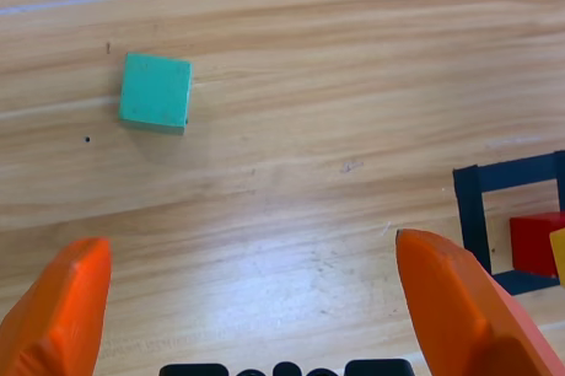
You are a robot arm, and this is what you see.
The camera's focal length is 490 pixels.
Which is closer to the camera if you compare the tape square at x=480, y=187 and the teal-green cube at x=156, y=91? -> the teal-green cube
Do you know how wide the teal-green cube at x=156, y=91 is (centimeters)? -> around 4.2 cm
